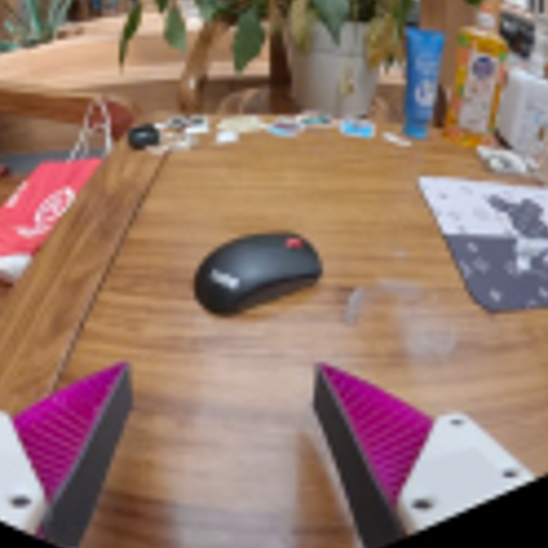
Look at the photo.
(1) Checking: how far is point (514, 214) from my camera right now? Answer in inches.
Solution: 15.1 in
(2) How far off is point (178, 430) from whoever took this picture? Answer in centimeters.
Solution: 21.0 cm
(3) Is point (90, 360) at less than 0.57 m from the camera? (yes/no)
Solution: yes
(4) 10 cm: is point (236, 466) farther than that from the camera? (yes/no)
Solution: yes
